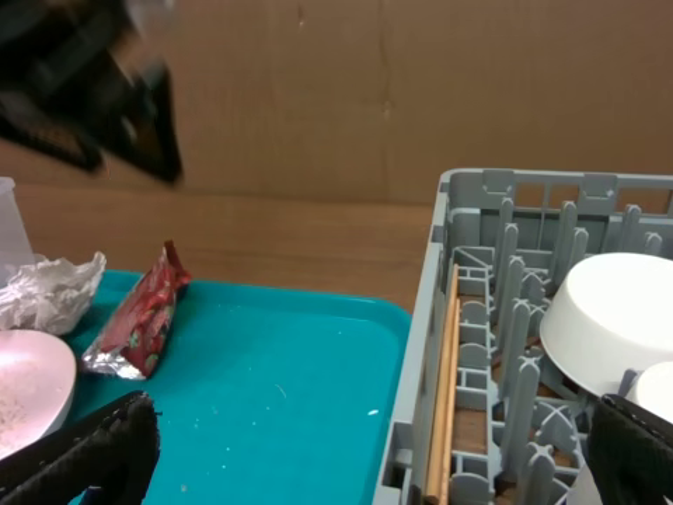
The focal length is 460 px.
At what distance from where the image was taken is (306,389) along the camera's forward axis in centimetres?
33.8

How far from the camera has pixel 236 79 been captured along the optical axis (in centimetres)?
60.9

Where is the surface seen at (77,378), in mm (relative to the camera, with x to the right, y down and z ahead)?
(-200, 98, 368)

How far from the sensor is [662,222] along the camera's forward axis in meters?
0.398

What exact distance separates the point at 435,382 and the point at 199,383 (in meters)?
0.190

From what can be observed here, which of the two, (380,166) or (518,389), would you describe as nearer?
(518,389)

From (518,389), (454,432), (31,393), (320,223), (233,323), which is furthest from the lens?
(320,223)

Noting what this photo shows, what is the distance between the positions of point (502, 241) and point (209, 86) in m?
0.440

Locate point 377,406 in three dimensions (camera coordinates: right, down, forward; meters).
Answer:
(0.030, 0.108, 0.318)

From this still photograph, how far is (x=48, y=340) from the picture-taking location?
37.5 cm

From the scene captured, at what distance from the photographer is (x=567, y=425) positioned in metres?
0.252

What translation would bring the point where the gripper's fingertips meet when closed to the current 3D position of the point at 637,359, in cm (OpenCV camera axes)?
(15.4, 2.3, 13.6)

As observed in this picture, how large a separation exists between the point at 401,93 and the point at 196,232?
0.311 metres

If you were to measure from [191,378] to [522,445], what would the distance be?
0.243 m

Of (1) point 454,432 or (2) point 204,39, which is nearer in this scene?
(1) point 454,432

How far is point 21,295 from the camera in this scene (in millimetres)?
401

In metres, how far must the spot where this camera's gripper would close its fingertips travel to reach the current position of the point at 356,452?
0.213

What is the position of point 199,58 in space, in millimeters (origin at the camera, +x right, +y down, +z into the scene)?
(-178, -255, 611)

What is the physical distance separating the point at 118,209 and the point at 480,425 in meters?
0.589

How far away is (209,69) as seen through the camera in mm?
614

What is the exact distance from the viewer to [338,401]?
0.325 m

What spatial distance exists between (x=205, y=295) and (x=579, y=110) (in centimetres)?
46.2

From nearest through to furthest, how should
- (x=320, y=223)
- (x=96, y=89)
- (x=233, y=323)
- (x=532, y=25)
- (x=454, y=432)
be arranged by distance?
(x=96, y=89) → (x=454, y=432) → (x=233, y=323) → (x=532, y=25) → (x=320, y=223)

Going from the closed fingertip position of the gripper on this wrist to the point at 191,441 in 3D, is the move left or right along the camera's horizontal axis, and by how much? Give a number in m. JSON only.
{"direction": "left", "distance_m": 0.102}

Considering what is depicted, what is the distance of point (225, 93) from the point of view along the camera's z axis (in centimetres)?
62.3

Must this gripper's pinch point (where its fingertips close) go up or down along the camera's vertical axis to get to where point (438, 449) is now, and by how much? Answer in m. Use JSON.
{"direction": "down", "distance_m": 0.069}

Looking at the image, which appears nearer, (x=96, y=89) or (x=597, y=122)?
(x=96, y=89)
